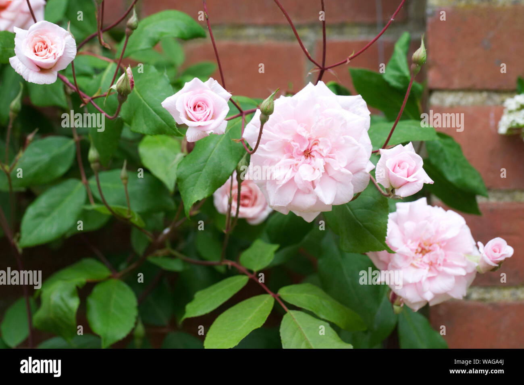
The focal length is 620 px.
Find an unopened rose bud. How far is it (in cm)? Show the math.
Position in the image: (16, 104)
Endpoints: (11, 119), (21, 83)
Apparent size = √((21 - 11)² + (119 - 83)²) = 37 px
Physical size ≈ 2.3 cm
Depth = focal length · physical size / apparent size = 620 · 2.3 / 37 = 38.5 cm
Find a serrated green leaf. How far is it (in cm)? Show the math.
Position in the image: (209, 165)
Endpoints: (181, 199), (240, 121)
Apparent size = √((240 - 181)² + (199 - 121)²) = 98 px
Physical size ≈ 5.0 cm
Depth = focal length · physical size / apparent size = 620 · 5.0 / 98 = 31.6 cm
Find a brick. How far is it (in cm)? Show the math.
Position in the image: (248, 64)
Endpoints: (185, 55), (304, 72)
Apparent size = √((304 - 185)² + (72 - 55)²) = 120 px
Physical size ≈ 9.9 cm
Depth = focal length · physical size / apparent size = 620 · 9.9 / 120 = 51.1 cm
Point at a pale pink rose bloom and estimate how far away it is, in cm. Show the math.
Position in the image: (312, 150)
Endpoints: (283, 213), (339, 96)
Apparent size = √((339 - 283)² + (213 - 96)²) = 130 px
Physical size ≈ 6.1 cm
Depth = focal length · physical size / apparent size = 620 · 6.1 / 130 = 29.1 cm
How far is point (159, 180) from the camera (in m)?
0.400
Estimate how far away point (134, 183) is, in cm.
39.9
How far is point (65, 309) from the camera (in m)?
0.371
